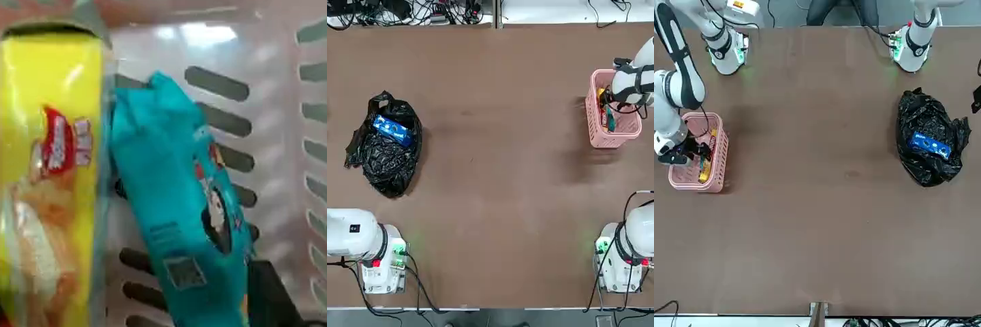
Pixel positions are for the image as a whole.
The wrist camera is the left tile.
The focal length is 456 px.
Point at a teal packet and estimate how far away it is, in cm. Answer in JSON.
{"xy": [184, 212], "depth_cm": 18.6}
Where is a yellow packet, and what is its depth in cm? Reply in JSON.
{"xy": [52, 212], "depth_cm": 14.0}
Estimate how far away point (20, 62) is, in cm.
13.8
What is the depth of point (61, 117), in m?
0.14
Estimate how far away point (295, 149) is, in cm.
21.9
